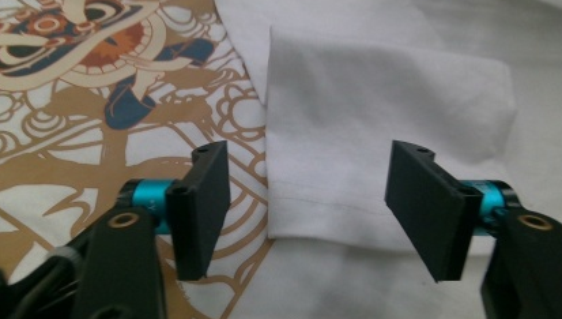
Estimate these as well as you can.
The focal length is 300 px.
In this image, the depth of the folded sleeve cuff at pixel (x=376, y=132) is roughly 14.5 cm.
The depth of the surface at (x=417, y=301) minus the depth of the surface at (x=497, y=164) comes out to -4.4 cm.
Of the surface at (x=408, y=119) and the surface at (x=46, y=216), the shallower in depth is the surface at (x=46, y=216).
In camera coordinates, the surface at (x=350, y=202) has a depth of 12.3 cm.
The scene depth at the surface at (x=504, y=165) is 14.5 cm.
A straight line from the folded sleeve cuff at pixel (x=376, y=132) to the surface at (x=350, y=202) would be 4.2 cm long.
